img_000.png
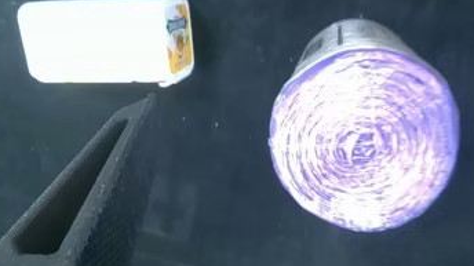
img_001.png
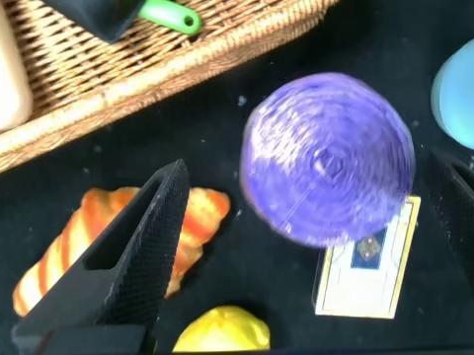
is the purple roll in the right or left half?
Right
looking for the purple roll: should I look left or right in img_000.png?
Right
